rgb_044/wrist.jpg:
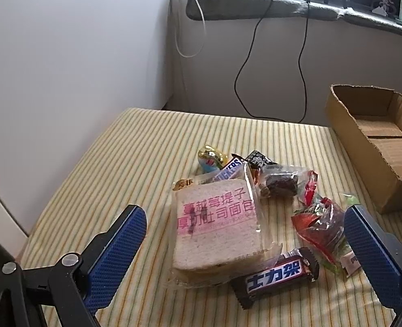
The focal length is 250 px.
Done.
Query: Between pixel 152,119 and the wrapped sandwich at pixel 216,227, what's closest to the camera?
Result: It's the wrapped sandwich at pixel 216,227.
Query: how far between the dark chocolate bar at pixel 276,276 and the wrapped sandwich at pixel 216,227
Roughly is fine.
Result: Around 70 millimeters, point to point.
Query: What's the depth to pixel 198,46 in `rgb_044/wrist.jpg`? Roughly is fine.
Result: Somewhere near 655 millimeters.
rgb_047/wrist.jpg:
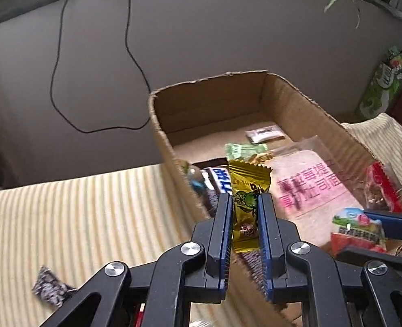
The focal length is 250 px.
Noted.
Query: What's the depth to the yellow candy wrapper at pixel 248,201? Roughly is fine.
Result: It's roughly 119 millimeters from the lens.
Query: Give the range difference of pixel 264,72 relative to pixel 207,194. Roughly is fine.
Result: Something like 81 millimeters.
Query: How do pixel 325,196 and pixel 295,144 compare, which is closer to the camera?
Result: Pixel 325,196.
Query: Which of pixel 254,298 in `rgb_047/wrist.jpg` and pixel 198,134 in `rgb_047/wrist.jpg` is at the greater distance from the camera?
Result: Pixel 198,134 in `rgb_047/wrist.jpg` is further.
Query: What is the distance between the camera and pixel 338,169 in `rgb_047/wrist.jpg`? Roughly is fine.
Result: I'd estimate 219 millimeters.
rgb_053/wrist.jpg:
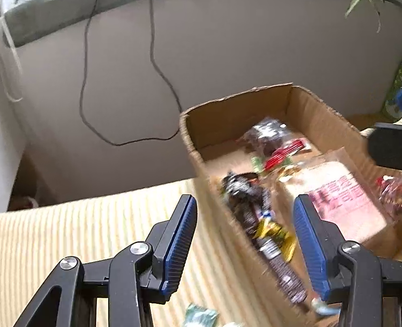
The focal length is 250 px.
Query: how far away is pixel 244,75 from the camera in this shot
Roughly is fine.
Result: Close to 553 millimeters.
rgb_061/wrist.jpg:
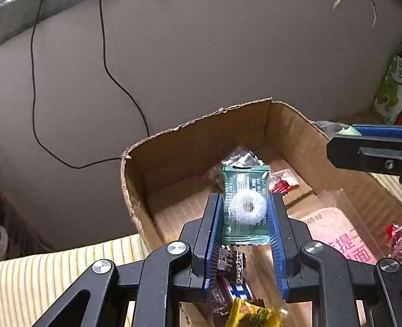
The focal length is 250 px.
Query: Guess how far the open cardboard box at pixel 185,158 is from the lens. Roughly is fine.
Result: 246 millimeters, roughly.
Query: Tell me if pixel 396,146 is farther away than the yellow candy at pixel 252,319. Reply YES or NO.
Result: NO
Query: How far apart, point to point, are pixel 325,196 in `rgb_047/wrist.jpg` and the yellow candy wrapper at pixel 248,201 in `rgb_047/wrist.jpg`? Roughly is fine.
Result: It comes to 121 millimeters.
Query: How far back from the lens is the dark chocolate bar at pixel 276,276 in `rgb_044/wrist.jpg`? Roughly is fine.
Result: Roughly 198 millimeters.
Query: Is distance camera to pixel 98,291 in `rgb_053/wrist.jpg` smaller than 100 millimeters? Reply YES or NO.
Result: YES
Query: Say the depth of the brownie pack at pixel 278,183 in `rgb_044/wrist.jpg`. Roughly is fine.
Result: The camera is 274 millimeters from the brownie pack at pixel 278,183 in `rgb_044/wrist.jpg`.
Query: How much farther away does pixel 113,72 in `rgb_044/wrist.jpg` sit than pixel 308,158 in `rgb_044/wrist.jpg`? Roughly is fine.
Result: About 99 millimeters further away.
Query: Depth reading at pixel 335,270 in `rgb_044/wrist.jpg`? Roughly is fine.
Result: Looks like 209 millimeters.
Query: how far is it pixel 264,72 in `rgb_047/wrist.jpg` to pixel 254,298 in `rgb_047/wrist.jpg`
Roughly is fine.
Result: It's about 267 millimeters.
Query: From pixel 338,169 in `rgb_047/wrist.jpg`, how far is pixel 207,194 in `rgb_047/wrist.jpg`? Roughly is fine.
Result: Roughly 130 millimeters in a straight line.
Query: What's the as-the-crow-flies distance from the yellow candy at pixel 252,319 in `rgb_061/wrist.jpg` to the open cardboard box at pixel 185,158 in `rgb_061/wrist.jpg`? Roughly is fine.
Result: They're about 158 millimeters apart.
